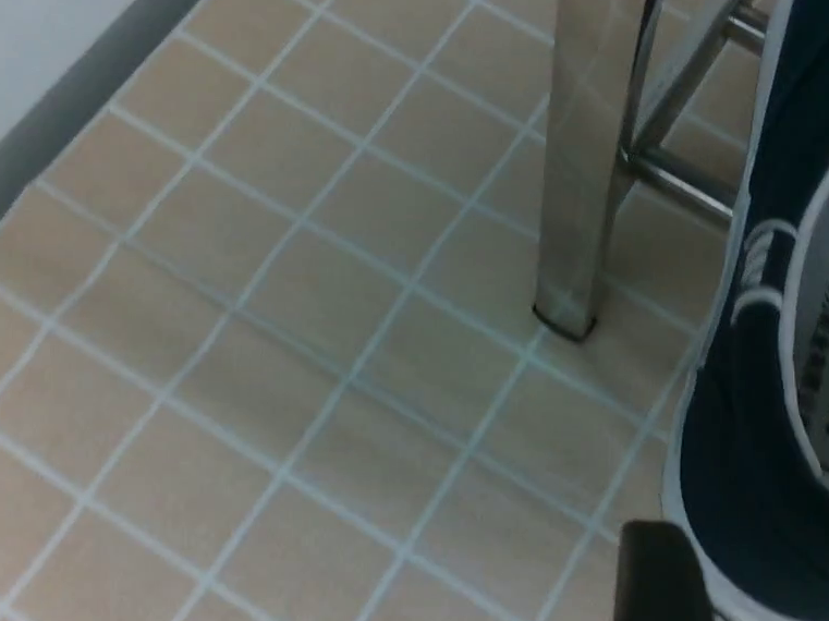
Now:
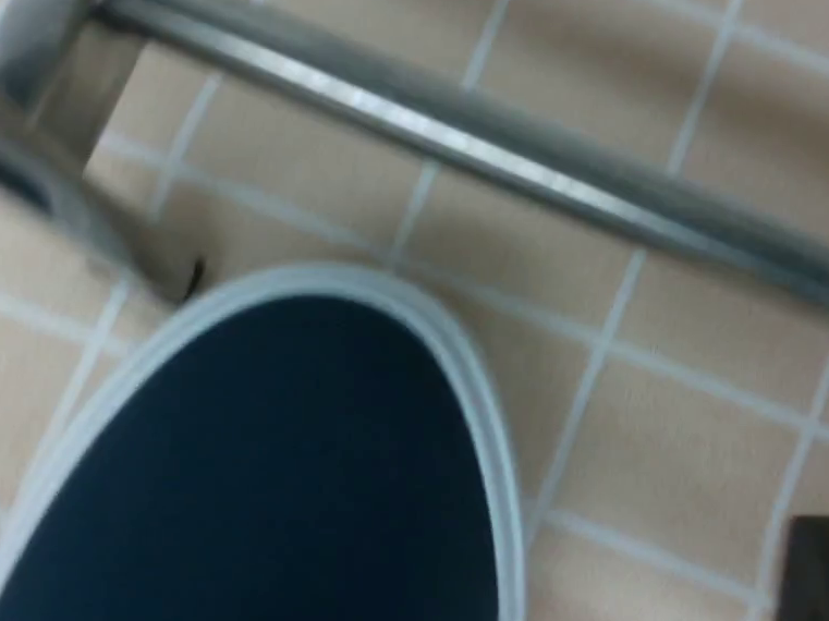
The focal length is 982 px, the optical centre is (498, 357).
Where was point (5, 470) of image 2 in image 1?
[467, 416]
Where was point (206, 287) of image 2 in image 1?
[590, 336]
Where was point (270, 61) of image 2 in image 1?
[702, 206]
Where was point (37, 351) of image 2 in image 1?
[493, 355]
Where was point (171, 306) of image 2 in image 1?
[570, 343]
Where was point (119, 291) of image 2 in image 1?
[541, 331]
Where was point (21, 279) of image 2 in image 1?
[489, 316]
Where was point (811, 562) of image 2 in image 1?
on the gripper
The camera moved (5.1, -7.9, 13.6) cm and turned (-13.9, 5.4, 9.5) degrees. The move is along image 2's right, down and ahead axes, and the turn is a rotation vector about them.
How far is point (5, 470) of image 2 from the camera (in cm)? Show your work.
In image 1: (467, 416)
Lens distortion: small
With the camera's turn undone = (467, 416) rotated by (13.9, -5.4, -9.5) degrees = (363, 188)
Disparity in x = 363 - 5 = 358 px
Pixels from centre = 363 - 498 = -135 px
Depth = (focal length · move right - pixels from centre · move ahead) / disparity = (982 · 5.1 - (-135) · 13.6) / 358 = (5008.2 - (-1836)) / 358 = 6844.2 / 358 = 19.1 cm
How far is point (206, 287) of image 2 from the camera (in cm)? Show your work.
In image 1: (590, 336)
Lens distortion: small
With the camera's turn undone = (590, 336) rotated by (13.9, -5.4, -9.5) degrees = (474, 85)
Disparity in x = 474 - 206 = 268 px
Pixels from centre = 474 - 498 = -24 px
Depth = (focal length · move right - pixels from centre · move ahead) / disparity = (982 · 5.1 - (-24) · 13.6) / 268 = (5008.2 - (-326.4)) / 268 = 5334.6 / 268 = 19.9 cm
